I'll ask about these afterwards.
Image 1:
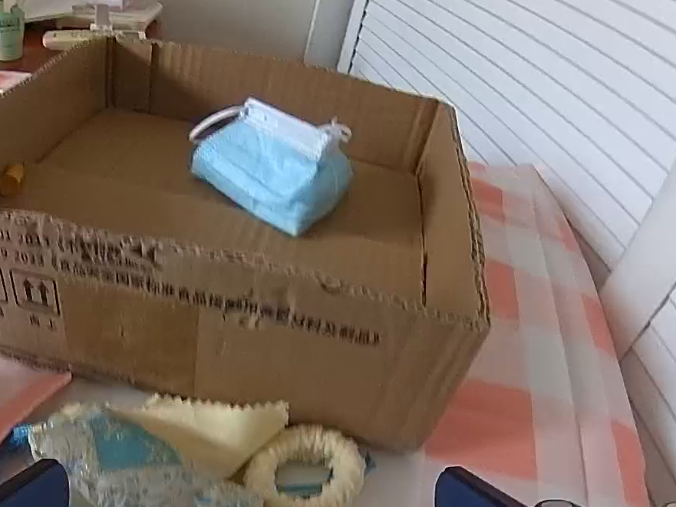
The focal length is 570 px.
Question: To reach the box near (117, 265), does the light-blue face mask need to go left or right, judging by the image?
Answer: Left.

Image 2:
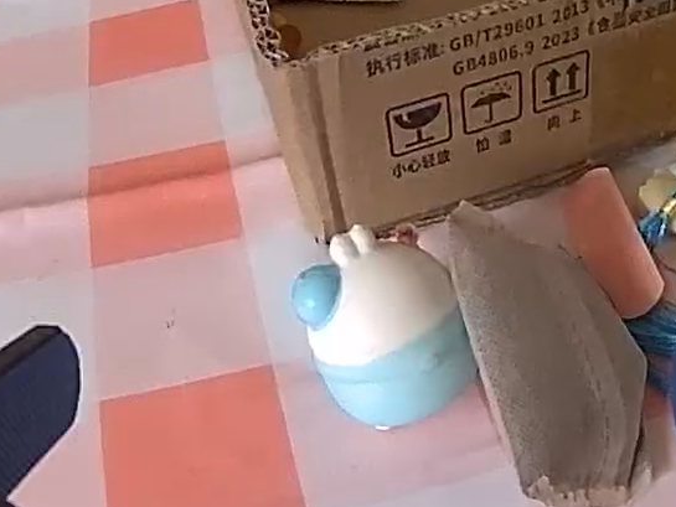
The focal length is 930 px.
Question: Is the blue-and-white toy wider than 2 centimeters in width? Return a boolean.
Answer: True

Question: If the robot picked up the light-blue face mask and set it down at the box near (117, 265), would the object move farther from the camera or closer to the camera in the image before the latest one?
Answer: Closer.

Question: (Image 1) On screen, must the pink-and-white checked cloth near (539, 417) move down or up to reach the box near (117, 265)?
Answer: Up.

